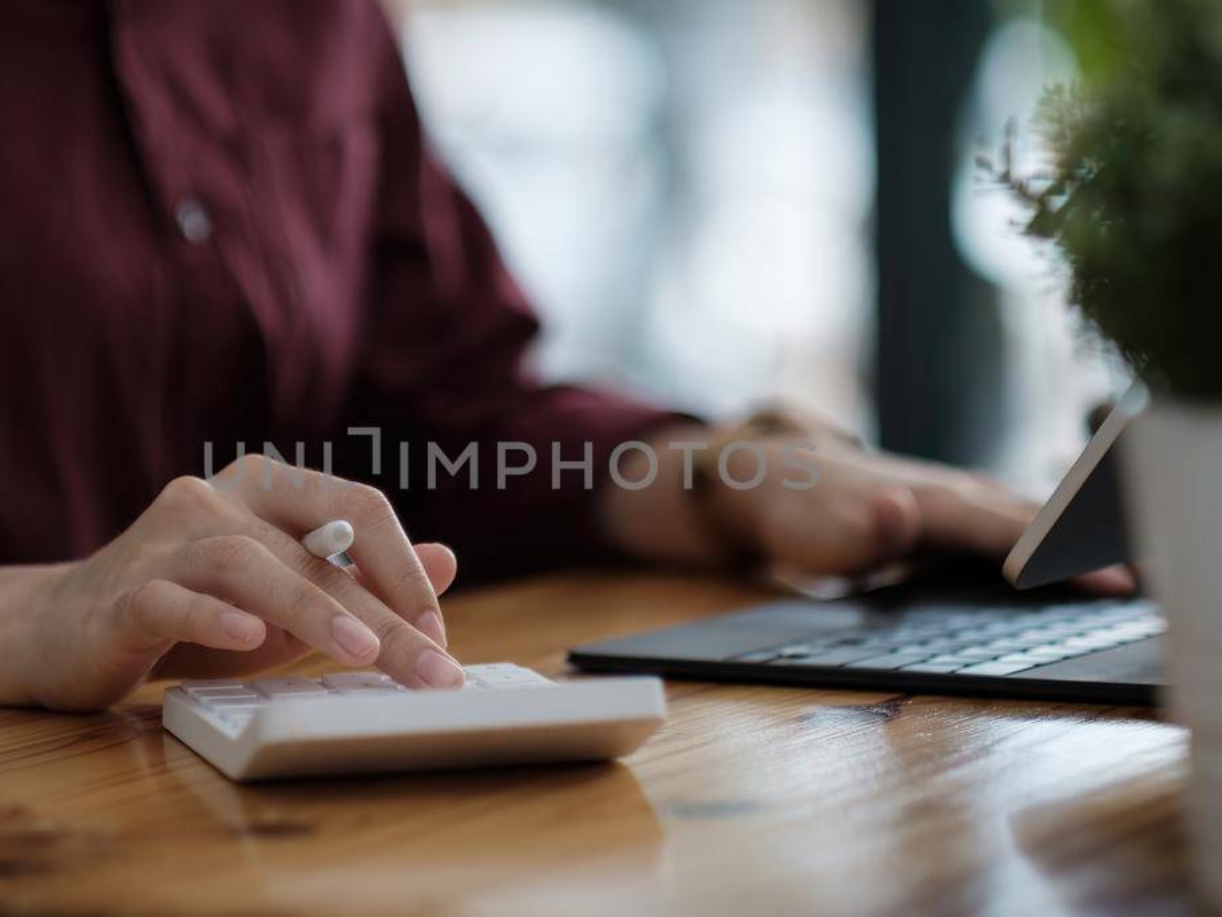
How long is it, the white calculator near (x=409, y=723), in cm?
15.4 cm
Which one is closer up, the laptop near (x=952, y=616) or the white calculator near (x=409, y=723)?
The white calculator
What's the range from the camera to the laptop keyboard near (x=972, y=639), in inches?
43.3 in
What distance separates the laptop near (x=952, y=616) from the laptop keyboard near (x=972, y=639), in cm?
8.5 cm
